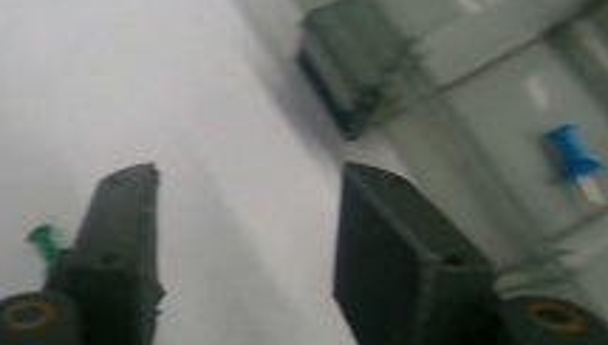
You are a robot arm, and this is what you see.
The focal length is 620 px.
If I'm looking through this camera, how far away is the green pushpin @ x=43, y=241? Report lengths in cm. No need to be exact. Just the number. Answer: 14
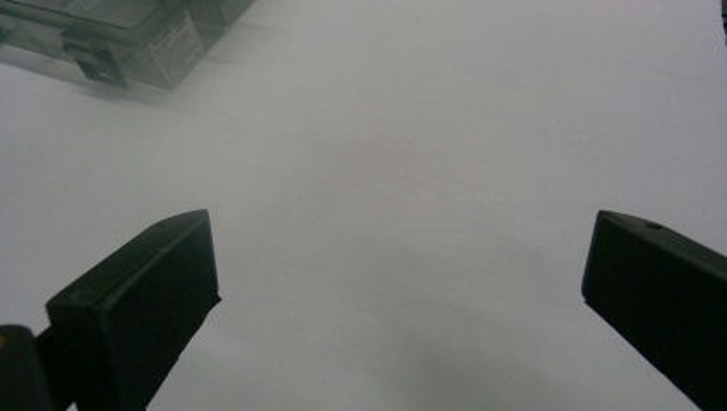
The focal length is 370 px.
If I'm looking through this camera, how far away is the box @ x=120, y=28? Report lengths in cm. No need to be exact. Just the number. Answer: 19
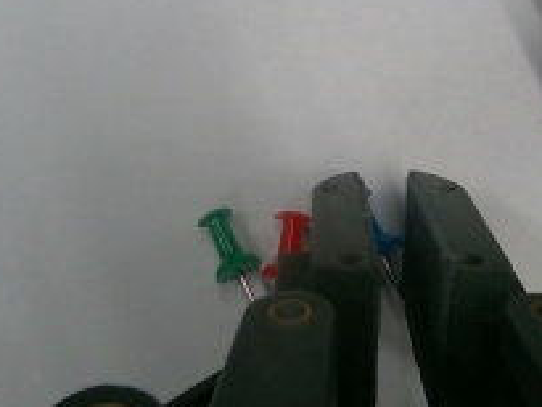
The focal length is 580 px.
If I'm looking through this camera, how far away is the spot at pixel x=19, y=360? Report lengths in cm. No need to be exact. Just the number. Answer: 12
